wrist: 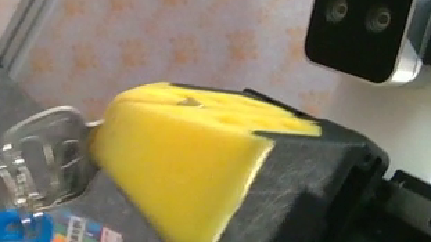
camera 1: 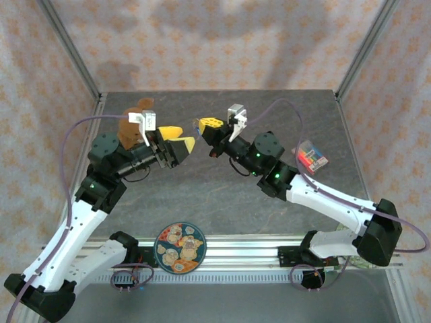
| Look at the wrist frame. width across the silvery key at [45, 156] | 2.1 cm |
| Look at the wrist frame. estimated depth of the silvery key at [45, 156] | 12.5 cm |
